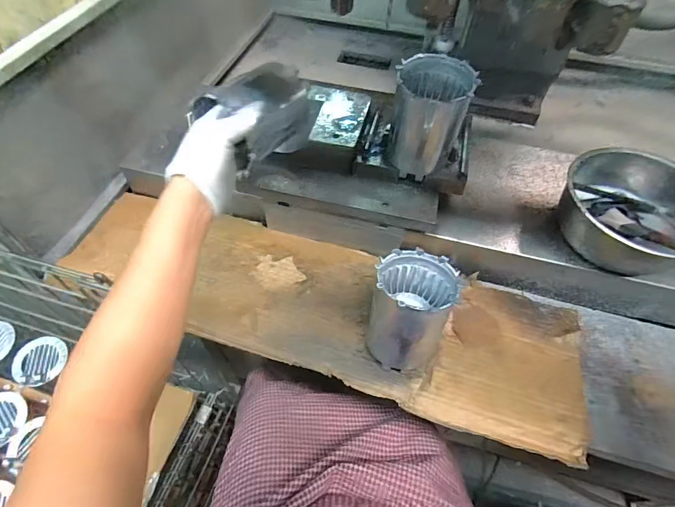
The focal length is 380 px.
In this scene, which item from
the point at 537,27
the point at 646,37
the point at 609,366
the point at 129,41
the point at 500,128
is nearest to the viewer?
the point at 537,27

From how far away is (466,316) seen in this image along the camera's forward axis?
52.4 centimetres

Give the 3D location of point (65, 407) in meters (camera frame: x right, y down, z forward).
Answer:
(-0.202, 0.115, 0.272)

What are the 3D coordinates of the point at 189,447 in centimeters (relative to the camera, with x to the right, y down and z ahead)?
(-29.1, 38.1, 71.8)

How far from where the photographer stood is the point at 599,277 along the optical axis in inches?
21.22

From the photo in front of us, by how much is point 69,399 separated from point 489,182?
61.1cm

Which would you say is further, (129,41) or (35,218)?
(129,41)

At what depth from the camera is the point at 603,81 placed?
42.32 inches

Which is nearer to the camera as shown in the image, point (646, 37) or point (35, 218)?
point (35, 218)

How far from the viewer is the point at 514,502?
3.402ft

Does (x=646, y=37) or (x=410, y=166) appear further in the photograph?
(x=646, y=37)

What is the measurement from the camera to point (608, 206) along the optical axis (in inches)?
21.98

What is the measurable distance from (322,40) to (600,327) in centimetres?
100.0

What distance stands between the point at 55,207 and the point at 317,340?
1.470 feet

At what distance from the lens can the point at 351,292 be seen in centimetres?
54.1

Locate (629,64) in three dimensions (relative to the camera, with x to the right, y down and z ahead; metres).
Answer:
(0.779, -0.500, 1.065)

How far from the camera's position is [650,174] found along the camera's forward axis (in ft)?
1.827

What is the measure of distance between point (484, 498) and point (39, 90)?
1376 mm

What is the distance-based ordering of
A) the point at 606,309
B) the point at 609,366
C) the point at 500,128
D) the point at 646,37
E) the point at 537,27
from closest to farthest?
the point at 537,27
the point at 609,366
the point at 606,309
the point at 500,128
the point at 646,37

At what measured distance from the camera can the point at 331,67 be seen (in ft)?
3.575

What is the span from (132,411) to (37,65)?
49.8 centimetres

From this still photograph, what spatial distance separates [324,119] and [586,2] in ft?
1.191

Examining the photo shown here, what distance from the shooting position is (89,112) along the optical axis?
60.8 centimetres
